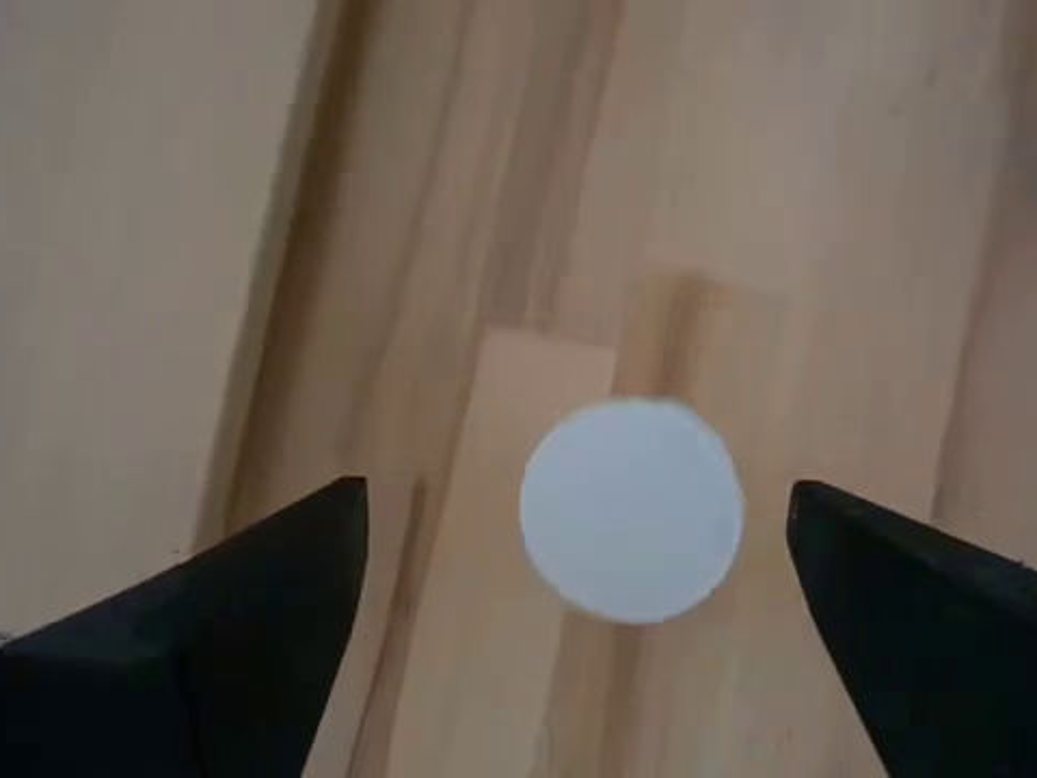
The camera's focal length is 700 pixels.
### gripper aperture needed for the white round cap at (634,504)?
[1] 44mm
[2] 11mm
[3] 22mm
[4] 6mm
1

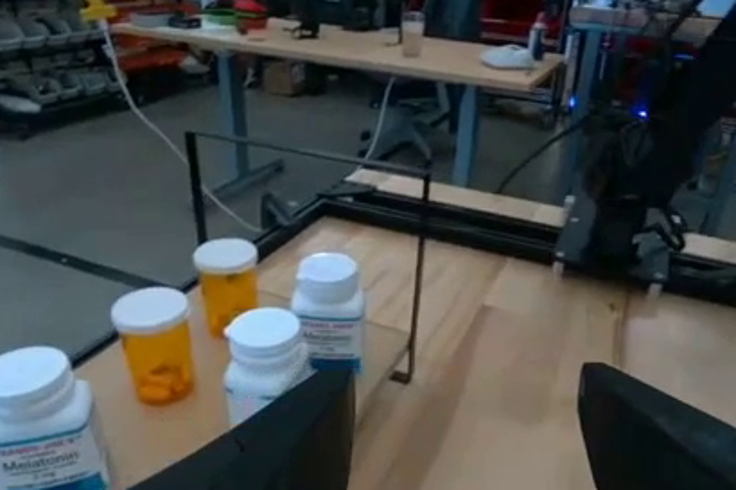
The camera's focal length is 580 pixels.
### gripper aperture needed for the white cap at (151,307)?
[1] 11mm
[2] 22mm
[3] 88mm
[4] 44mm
4

